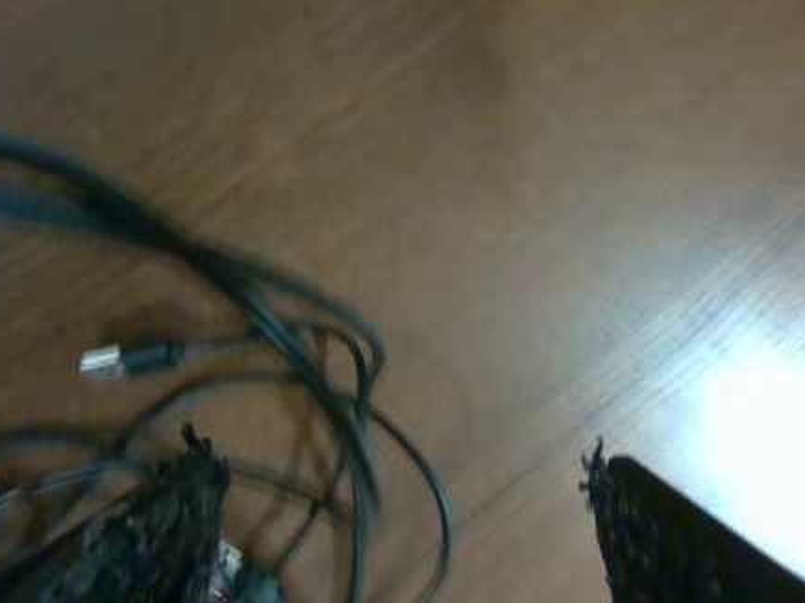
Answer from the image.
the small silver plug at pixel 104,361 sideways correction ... Left by 11.5 cm.
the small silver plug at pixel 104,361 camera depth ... 21.7 cm.
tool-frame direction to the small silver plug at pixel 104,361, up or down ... Down.
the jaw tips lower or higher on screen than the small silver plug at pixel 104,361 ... Lower.
